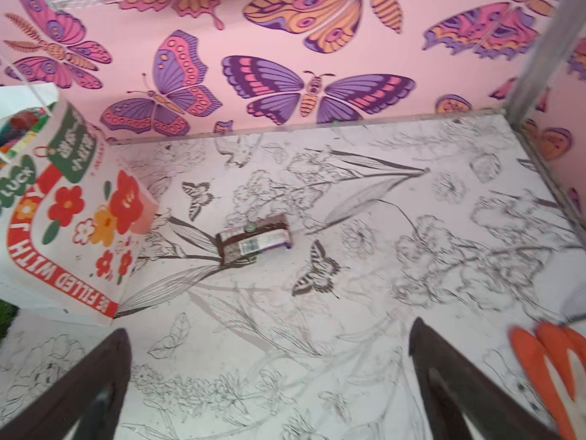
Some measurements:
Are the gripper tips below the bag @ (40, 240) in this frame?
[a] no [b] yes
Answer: [b] yes
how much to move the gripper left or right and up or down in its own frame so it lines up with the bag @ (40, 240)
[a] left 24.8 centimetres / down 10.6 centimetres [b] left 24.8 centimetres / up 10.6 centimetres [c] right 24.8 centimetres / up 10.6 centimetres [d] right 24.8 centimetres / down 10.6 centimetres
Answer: [a] left 24.8 centimetres / down 10.6 centimetres
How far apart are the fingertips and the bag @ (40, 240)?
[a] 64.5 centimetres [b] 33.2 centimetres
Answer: [b] 33.2 centimetres
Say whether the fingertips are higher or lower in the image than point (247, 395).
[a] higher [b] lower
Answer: [a] higher
